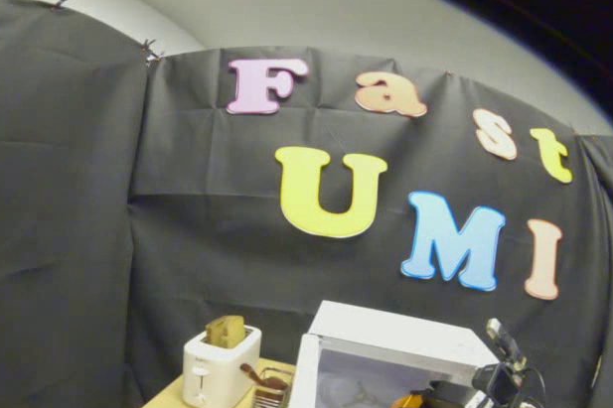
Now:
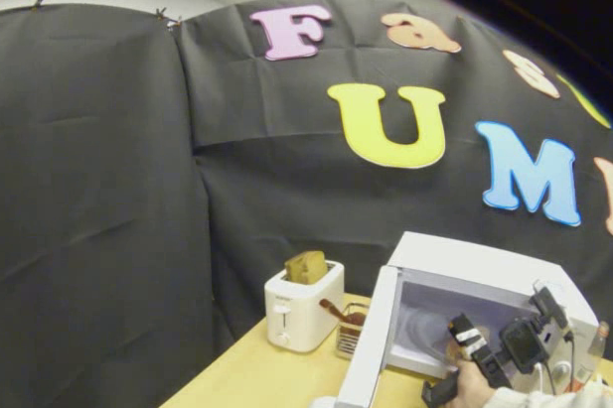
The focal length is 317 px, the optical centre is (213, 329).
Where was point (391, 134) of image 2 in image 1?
[325, 202]
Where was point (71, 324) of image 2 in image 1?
out of view
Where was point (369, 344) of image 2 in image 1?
[299, 404]
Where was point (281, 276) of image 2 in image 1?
[201, 338]
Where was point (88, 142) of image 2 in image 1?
[35, 172]
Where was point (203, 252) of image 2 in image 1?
[119, 304]
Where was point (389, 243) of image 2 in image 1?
[305, 311]
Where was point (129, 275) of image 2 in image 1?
[45, 319]
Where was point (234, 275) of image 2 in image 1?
[148, 334]
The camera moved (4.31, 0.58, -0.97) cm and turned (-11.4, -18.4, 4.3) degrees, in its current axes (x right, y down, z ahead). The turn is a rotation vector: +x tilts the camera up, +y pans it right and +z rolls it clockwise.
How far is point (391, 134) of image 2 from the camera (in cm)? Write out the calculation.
Match in image 1: (325, 202)
Lens distortion: too large to triangulate
Depth: about 63.5 cm
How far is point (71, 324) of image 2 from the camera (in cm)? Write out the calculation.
Match in image 1: out of view, so can't triangulate
Depth: about 79.3 cm
